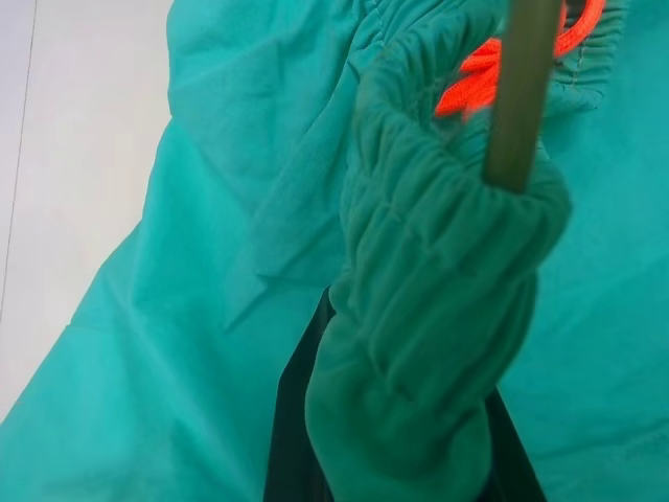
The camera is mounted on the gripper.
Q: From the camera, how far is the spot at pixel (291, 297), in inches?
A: approx. 4.6 in
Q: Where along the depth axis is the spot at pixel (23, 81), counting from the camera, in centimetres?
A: approx. 27.7 cm
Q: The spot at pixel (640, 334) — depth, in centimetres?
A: approx. 11.7 cm
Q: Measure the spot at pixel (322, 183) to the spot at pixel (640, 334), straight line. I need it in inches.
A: approx. 4.0 in
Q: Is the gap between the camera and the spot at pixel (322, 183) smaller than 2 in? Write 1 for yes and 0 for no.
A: 0
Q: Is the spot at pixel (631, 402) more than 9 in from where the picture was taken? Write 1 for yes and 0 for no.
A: 0
